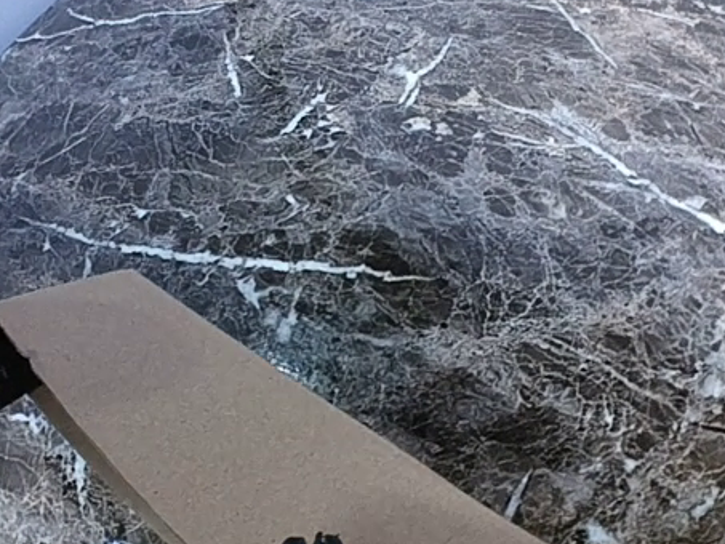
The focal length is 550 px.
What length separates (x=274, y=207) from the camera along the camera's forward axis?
28.7 centimetres

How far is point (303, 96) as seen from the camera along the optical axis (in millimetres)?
329

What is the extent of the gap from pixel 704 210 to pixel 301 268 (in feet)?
0.678

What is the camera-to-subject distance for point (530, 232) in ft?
0.828

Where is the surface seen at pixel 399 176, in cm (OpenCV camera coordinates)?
(1.9, -4.9, 28.2)

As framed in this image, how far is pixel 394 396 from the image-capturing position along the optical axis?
224mm

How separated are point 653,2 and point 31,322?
416 millimetres

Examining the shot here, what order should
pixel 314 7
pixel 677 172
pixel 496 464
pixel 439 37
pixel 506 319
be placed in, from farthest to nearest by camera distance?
pixel 314 7 > pixel 439 37 > pixel 677 172 > pixel 506 319 > pixel 496 464

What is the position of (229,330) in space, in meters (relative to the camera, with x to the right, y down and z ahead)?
(-0.063, 0.028, 0.254)

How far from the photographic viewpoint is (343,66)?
0.337 meters

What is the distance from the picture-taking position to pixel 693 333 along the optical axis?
21.3cm

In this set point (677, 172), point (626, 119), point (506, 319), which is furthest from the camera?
point (626, 119)

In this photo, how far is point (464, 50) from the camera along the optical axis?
32.6 cm

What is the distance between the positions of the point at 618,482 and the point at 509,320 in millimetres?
83

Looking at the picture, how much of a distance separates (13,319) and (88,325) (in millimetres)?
23

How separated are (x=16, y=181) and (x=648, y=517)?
0.438 meters

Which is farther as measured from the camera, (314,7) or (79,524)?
(314,7)

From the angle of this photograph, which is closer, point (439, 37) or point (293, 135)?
point (293, 135)

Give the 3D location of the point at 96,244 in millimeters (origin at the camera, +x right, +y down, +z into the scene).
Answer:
(-157, -17, 299)

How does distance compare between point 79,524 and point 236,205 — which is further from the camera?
point 236,205

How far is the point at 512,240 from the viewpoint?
252 millimetres

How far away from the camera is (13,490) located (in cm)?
22.6

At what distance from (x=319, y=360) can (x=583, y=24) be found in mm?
277
